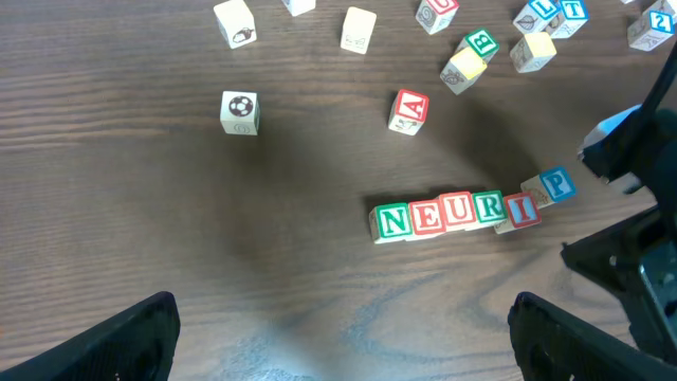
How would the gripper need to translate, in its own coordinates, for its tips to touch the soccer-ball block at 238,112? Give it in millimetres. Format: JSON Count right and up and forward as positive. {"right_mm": -92, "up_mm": 0, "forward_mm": 235}
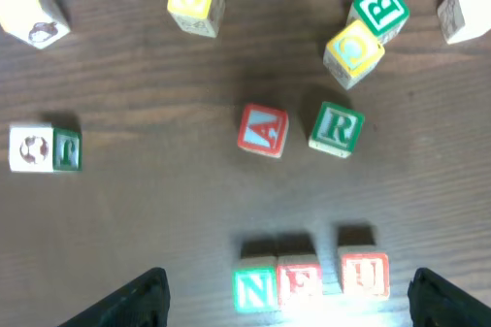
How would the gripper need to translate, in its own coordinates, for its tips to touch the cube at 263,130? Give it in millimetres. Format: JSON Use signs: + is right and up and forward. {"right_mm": -15, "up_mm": 5, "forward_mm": 135}
